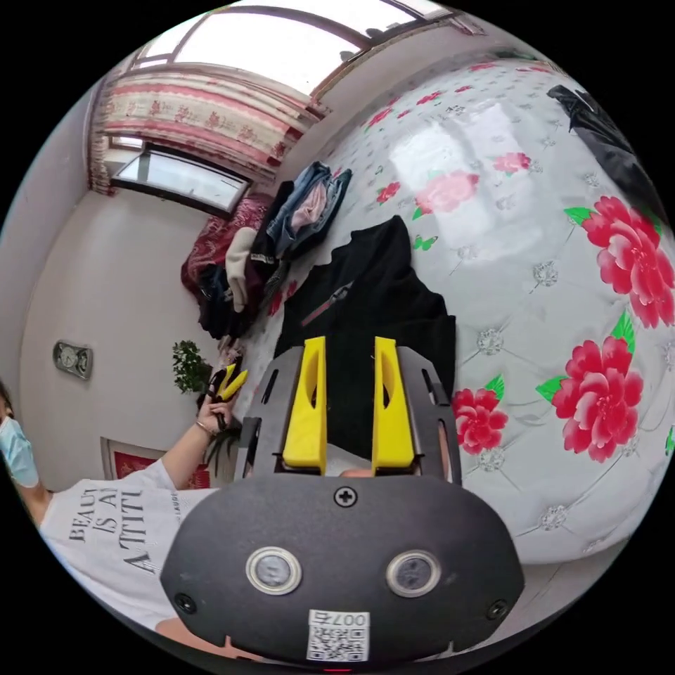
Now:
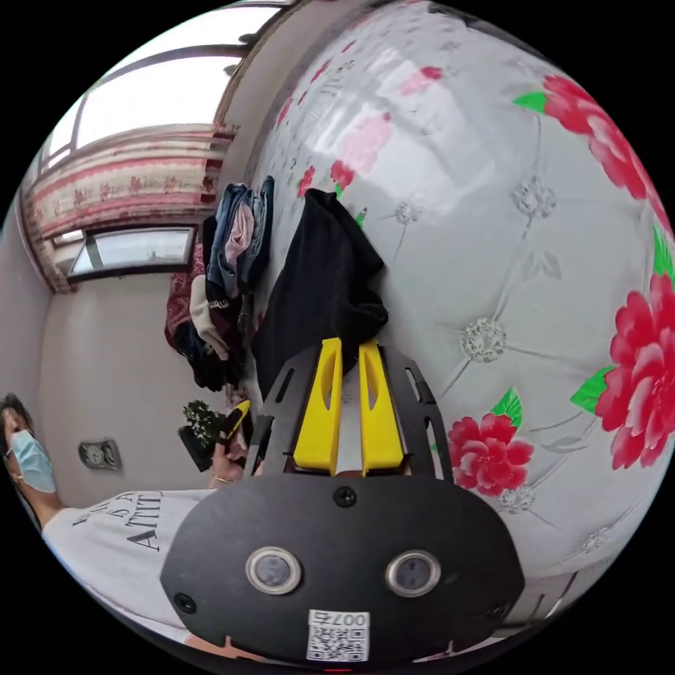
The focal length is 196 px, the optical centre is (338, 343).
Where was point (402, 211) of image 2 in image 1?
[463, 250]
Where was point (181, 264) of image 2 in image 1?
[224, 210]
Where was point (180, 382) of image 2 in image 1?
[178, 319]
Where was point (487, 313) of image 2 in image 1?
[496, 327]
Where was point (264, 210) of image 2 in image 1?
[335, 196]
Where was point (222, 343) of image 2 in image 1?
[244, 295]
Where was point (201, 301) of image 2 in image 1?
[242, 251]
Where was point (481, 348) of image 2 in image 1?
[487, 346]
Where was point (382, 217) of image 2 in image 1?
[448, 248]
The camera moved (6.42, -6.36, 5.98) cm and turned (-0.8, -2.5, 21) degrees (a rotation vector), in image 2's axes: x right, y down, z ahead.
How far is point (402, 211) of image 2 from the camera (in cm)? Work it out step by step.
Match in image 1: (463, 250)
Lens distortion: too large to triangulate
Depth by eye ≈ 15.9 cm
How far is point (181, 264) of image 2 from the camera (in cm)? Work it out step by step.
Match in image 1: (224, 210)
Lens distortion: too large to triangulate
Depth by eye ≈ 125.1 cm
